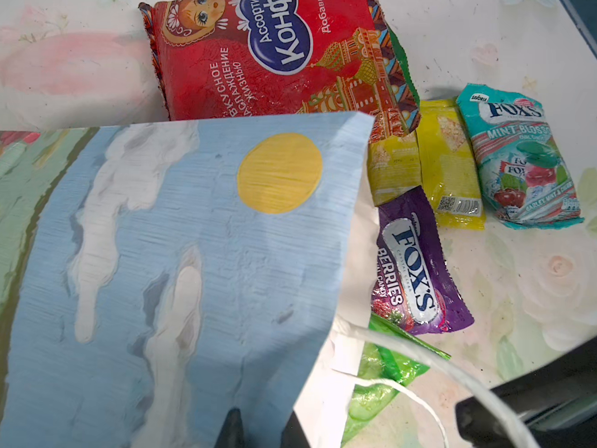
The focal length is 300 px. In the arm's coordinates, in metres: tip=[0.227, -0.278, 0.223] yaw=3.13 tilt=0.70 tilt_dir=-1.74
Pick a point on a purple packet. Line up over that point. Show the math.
Purple packet: pixel (420, 273)
Going straight down, the gripper lands at: (260, 412)
Gap right in the image ≈ 0.162 m
Gap up in the image ≈ 0.059 m
Image right, in the arm's axes = (cos(yaw), sin(yaw)) = (cos(3.13), sin(3.13)) = (-1.000, 0.012)
Image up, in the arm's axes = (-sin(yaw), cos(yaw)) = (-0.012, -1.000)
Move = gap right × image right + gap up × image up = 0.162 × (-1.000, 0.012) + 0.059 × (-0.012, -1.000) = (-0.163, -0.057) m
Target = tip + move = (0.227, -0.278) + (-0.163, -0.057) = (0.064, -0.335) m
Distance to move = √((-0.163)² + (-0.057)²) = 0.173 m
Lined up before moving (within 0.02 m)? 0.173 ≥ 0.02, so no
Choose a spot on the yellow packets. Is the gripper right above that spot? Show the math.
Yellow packets: pixel (448, 164)
Going straight down, the gripper lands at: (260, 412)
Gap right in the image ≈ 0.226 m
Gap up in the image ≈ 0.172 m
Image right, in the arm's axes = (cos(yaw), sin(yaw)) = (cos(3.13), sin(3.13)) = (-1.000, 0.012)
Image up, in the arm's axes = (-sin(yaw), cos(yaw)) = (-0.012, -1.000)
Move = gap right × image right + gap up × image up = 0.226 × (-1.000, 0.012) + 0.172 × (-0.012, -1.000) = (-0.228, -0.169) m
Target = tip + move = (0.227, -0.278) + (-0.228, -0.169) = (-0.001, -0.447) m
Distance to move = √((-0.228)² + (-0.169)²) = 0.284 m
Lined up (within 0.02 m)? 0.284 ≥ 0.02, so no
